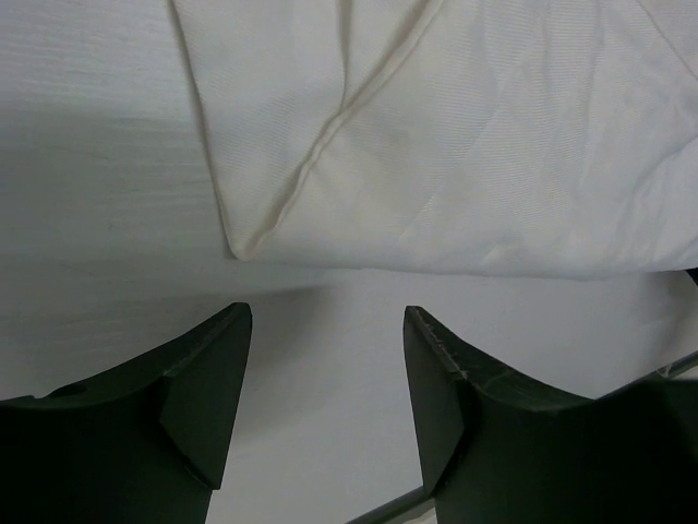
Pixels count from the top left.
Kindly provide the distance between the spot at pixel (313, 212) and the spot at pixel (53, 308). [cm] 8.8 centimeters
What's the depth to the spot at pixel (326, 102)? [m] 0.142 meters
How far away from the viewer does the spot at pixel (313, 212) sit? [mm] 159 millimeters
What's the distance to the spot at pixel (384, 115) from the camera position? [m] 0.156 meters
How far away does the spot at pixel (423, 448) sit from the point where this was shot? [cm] 11.3 centimeters
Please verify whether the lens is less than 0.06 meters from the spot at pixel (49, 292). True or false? false
